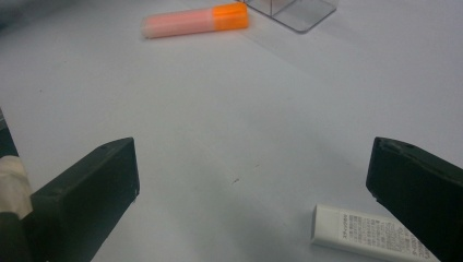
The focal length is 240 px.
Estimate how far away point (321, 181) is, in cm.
15.9
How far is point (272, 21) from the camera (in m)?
0.251
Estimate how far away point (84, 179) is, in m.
0.061
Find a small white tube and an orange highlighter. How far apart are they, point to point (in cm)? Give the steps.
Small white tube: pixel (360, 233), depth ≈ 12.2 cm
Orange highlighter: pixel (222, 18), depth ≈ 24.2 cm
Difference across the image ≈ 18.5 cm
Depth difference = 24.2 − 12.2 = 12.0 cm
Distance = √(difference across the image² + depth difference²) = √(18.5² + 12.0²) = 22.1 cm
